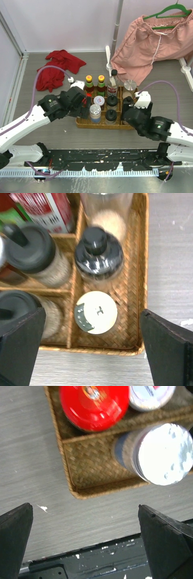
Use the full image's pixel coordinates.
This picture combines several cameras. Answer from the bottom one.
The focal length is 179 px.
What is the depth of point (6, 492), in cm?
32.1
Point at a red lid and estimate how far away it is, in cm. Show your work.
Location: (94, 404)
Endpoints: (63, 409), (127, 409)
Size in pixels = 127 − 63 = 64 px
Physical size ≈ 6.1 cm
Distance from the camera = focal length × physical size ÷ size in pixels = 179 × 6.1 ÷ 64 = 17.1 cm
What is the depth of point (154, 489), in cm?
33.1
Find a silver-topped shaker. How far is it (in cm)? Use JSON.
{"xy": [165, 453], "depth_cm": 16.4}
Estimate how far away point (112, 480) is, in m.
0.32
